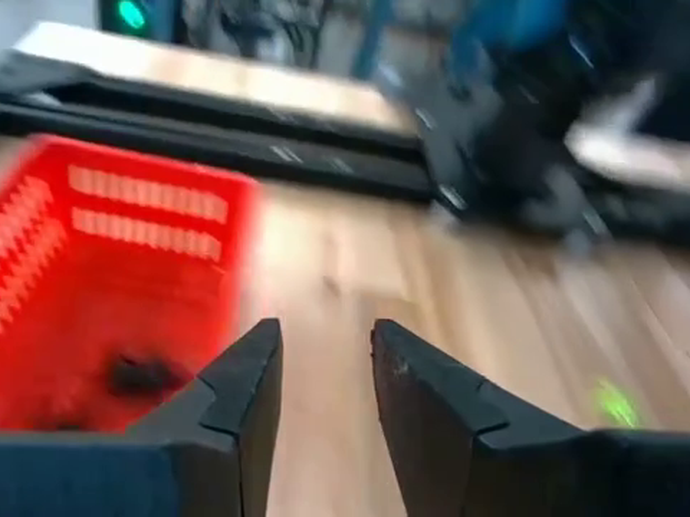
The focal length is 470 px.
- The gripper won't move. Which way, right or left in this image, does the black trinket have to travel to get in line with it? Format: JSON
- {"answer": "right"}
- As pictured, is the red basket at <42, 273> to the right or the left of the gripper fingers? Format: JSON
- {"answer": "left"}
- Approaching the black trinket: gripper up or down in frame? Format: JSON
- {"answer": "down"}
- To get the red basket at <42, 273> onto the black trinket, is the required image direction down or up? Format: JSON
- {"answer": "down"}
